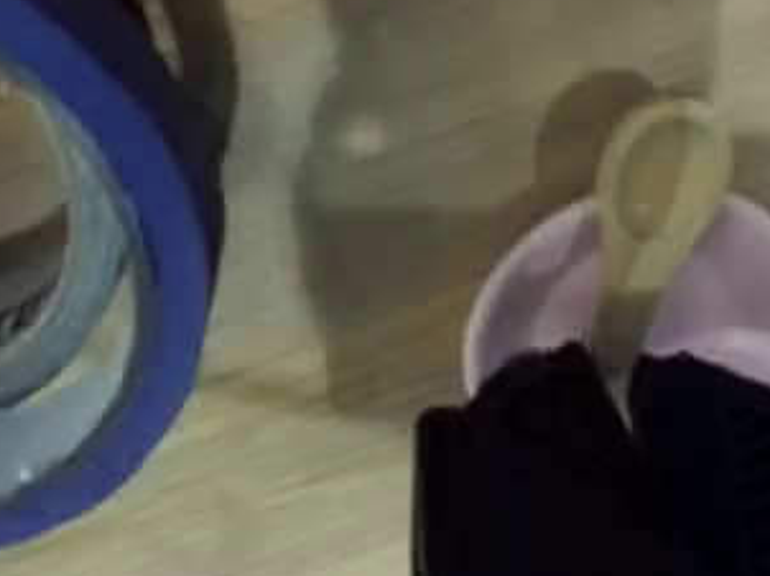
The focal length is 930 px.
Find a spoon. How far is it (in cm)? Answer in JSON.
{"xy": [666, 164], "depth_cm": 18.0}
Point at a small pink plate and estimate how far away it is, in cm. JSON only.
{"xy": [733, 317], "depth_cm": 21.2}
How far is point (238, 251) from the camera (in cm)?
20.2
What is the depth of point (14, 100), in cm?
18.1
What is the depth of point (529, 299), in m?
0.21
